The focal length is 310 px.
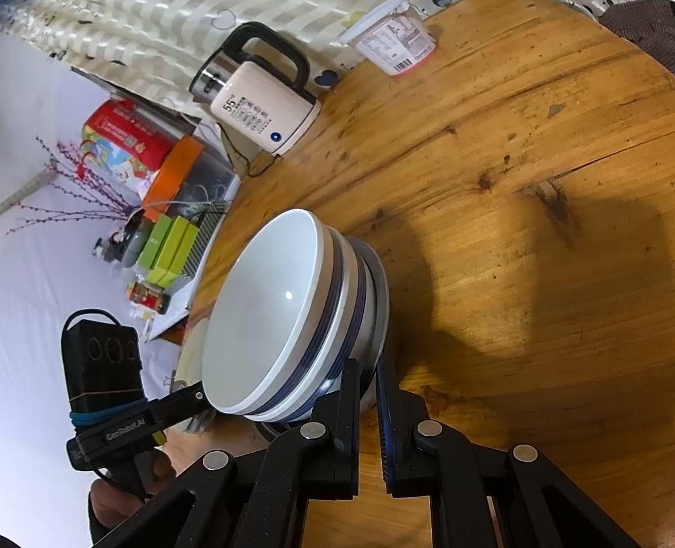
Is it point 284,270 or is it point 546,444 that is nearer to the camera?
point 546,444

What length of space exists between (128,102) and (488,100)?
0.99 m

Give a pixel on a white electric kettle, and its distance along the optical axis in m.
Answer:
[264, 96], 0.474 m

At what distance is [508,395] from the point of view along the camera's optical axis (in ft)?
0.36

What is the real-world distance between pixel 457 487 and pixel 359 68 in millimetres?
639

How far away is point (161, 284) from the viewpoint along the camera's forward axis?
85.1 cm

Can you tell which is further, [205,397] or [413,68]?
[413,68]

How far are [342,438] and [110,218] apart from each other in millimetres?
1266

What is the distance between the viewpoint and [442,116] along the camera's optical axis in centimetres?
23.5

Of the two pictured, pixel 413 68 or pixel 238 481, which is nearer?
pixel 238 481

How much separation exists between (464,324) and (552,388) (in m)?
0.06

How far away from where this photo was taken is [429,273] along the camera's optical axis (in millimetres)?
177

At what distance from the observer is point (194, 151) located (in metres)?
0.80

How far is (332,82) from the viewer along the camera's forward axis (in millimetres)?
577

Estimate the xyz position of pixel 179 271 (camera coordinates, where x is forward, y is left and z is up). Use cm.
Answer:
(71.9, 40.4, 0.9)

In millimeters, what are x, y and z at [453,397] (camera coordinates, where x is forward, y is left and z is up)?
(131, -54, -58)

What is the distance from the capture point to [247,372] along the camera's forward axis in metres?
0.16

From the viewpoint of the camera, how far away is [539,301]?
0.12 metres
